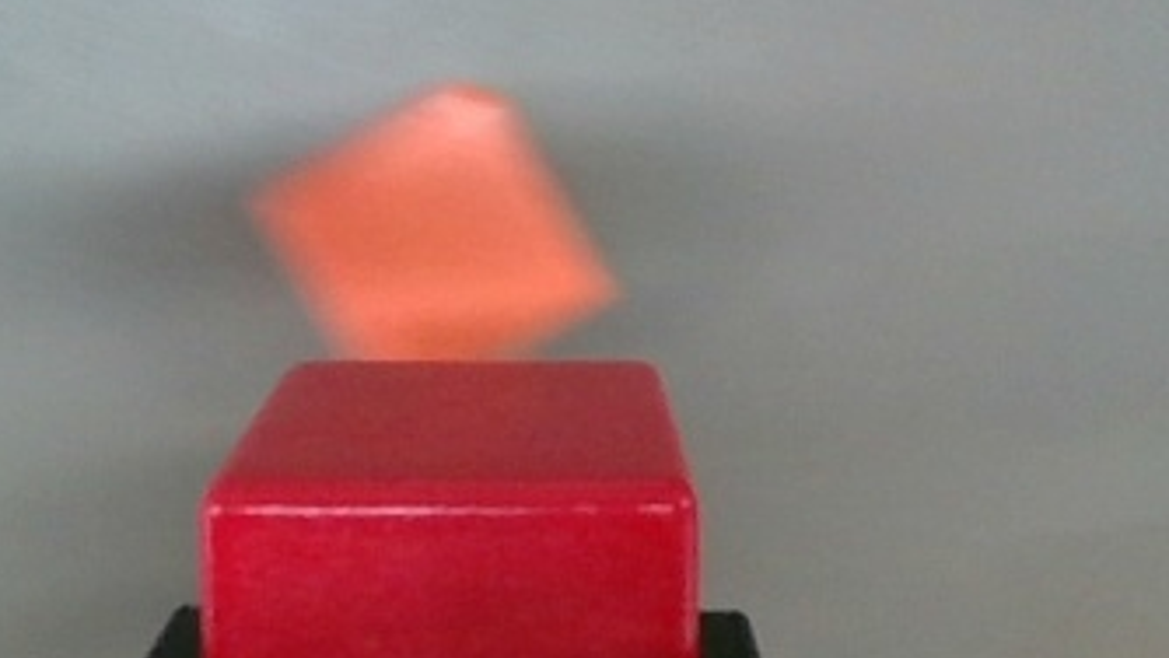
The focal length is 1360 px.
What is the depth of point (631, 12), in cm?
32.4
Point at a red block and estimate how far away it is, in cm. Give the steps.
Pixel: (449, 547)
Endpoints: (204, 651), (694, 651)
Span in the image = 694 - 204 = 490 px
True span ≈ 5.1 cm
Distance from the camera = focal length × true span / span in the image = 1360 × 5.1 / 490 = 14.2 cm
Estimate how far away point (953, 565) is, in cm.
34.9
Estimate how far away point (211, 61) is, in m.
0.310
